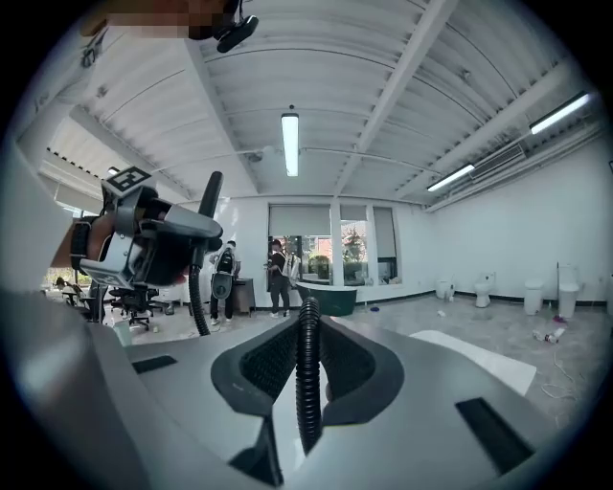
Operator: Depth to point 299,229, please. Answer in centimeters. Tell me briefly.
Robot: Measured from the camera, point 299,229 is 349.6 cm away.
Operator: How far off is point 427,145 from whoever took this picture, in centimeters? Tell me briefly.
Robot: The z-distance from the camera to point 427,145 is 169.3 cm.
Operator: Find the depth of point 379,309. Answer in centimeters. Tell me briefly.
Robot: Looking through the camera, point 379,309 is about 280.4 cm away.
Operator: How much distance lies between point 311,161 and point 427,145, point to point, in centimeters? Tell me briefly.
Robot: The straight-line distance between point 311,161 and point 427,145 is 202.7 cm.
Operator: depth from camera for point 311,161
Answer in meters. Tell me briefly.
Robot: The camera sees point 311,161 at a depth of 2.382 m.
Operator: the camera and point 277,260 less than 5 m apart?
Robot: Yes
